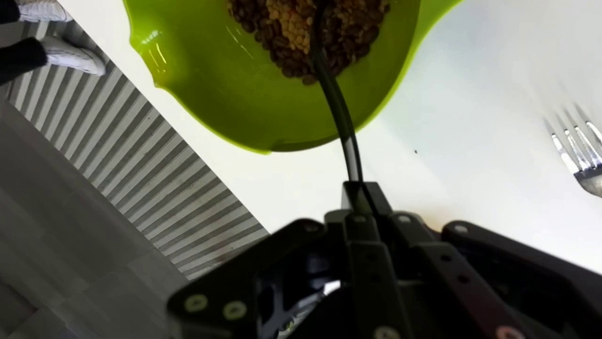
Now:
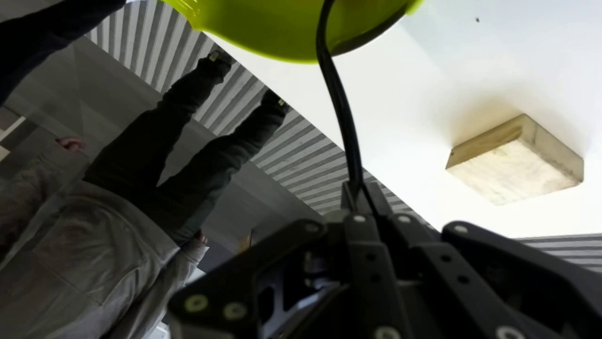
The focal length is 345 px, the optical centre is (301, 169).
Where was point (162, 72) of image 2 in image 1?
[97, 160]
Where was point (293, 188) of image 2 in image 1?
hidden
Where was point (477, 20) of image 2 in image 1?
[415, 152]
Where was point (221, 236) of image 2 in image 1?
out of view
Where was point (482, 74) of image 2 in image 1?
[420, 196]
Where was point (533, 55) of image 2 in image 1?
[459, 185]
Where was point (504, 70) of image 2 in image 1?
[438, 195]
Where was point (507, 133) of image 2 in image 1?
hidden
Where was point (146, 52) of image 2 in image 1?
[85, 138]
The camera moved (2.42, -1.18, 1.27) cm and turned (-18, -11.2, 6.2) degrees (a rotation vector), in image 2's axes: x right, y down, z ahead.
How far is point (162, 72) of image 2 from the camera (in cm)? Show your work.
In image 1: (97, 160)
Lens distortion: small
With the camera's turn undone = (97, 160) rotated by (18, 11.2, -6.2) degrees = (167, 71)
Parallax in x = 167 - 162 = 5 px, too small to triangulate
Depth by eye ≈ 199.1 cm
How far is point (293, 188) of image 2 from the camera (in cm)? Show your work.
In image 1: hidden, so can't triangulate
Depth by eye ≈ 251.5 cm
